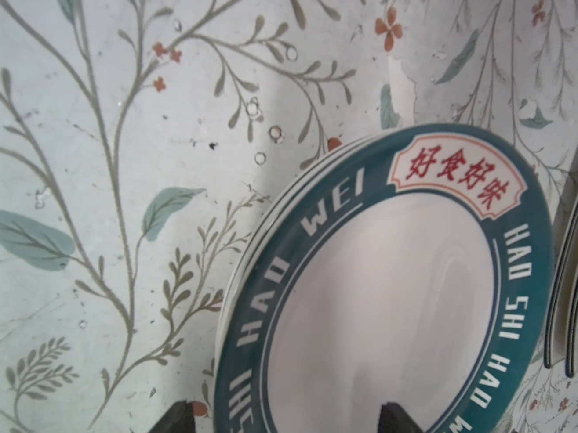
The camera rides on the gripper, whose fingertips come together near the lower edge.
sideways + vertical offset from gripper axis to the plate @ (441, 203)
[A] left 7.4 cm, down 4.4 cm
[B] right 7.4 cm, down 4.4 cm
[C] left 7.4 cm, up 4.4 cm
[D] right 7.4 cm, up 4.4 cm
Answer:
[D]
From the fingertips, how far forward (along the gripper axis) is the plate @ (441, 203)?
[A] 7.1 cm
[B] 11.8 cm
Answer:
[A]
